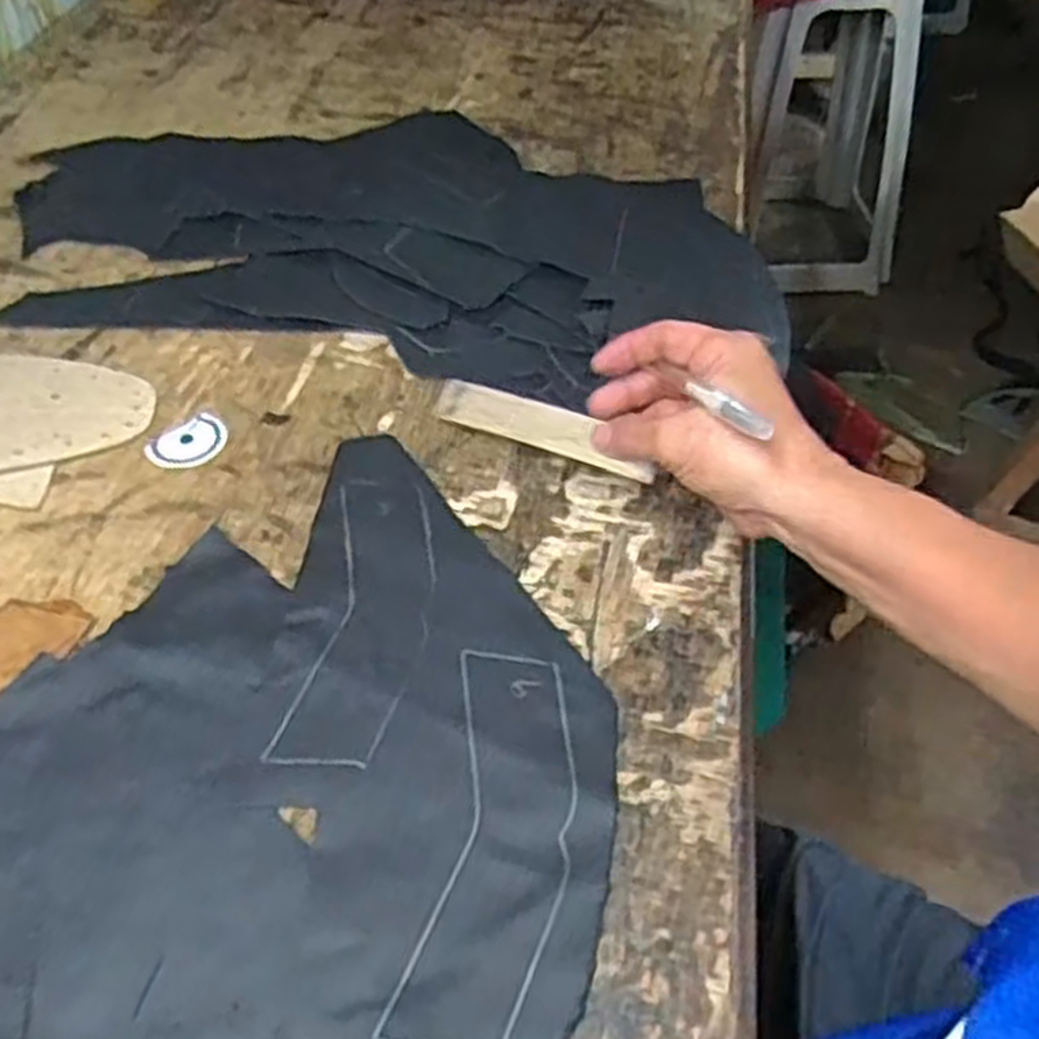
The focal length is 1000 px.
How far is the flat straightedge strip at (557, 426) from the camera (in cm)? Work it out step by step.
Opposite edges: (437, 401), (653, 470)
Physical size ~ 11.2 cm
Apparent size = sqrt((653 - 437)**2 + (470 - 401)**2) = 227 px
Depth = focal length * physical size / apparent size = 1000 * 11.2 / 227 = 49.3 cm
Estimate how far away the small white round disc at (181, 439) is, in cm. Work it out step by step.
Opposite edges: (152, 464), (226, 426)
Physical size ~ 4.3 cm
Apparent size = sqrt((226 - 152)**2 + (464 - 426)**2) = 83 px
Depth = focal length * physical size / apparent size = 1000 * 4.3 / 83 = 51.8 cm
